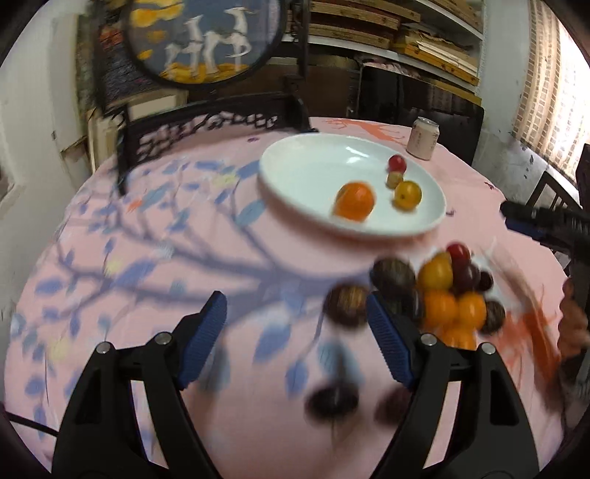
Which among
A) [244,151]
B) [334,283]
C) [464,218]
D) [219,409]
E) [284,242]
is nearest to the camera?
[219,409]

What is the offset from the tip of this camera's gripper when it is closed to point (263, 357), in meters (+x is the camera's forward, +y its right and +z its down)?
(0.010, -0.021, 0.051)

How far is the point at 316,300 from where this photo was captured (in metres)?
0.177

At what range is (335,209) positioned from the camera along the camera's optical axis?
0.234 meters

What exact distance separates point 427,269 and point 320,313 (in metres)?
0.104

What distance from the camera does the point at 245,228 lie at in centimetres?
23.1

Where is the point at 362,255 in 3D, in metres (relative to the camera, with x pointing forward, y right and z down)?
(0.216, 0.066, 0.021)

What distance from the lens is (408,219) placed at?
0.848 ft

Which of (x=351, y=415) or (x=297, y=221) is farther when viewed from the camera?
(x=297, y=221)

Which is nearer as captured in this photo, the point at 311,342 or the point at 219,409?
the point at 219,409

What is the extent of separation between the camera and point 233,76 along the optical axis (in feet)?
1.072

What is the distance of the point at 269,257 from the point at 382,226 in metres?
0.131

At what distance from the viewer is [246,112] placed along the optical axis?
390 millimetres

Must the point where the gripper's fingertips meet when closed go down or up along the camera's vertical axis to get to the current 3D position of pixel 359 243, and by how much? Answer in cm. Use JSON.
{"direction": "up", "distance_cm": 2.6}

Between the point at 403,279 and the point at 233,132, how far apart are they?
1.335ft

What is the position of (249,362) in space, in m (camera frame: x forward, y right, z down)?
(0.136, -0.031, 0.089)

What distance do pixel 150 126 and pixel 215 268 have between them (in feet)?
0.973

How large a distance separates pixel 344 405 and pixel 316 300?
0.088 m

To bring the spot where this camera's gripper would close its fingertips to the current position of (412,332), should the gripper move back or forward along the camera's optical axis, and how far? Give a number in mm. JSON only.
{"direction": "back", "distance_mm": 55}

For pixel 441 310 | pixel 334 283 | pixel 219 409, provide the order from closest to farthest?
pixel 219 409 → pixel 441 310 → pixel 334 283

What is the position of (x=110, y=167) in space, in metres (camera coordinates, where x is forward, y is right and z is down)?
(0.330, -0.373, -0.135)

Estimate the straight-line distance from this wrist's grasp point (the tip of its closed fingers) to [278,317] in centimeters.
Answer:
4.6

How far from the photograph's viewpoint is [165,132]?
1.064ft

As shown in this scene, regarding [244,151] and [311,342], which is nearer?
[311,342]

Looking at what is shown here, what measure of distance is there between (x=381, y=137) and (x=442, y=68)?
3.400ft

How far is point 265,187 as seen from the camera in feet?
0.920

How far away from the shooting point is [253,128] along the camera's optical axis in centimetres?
43.7
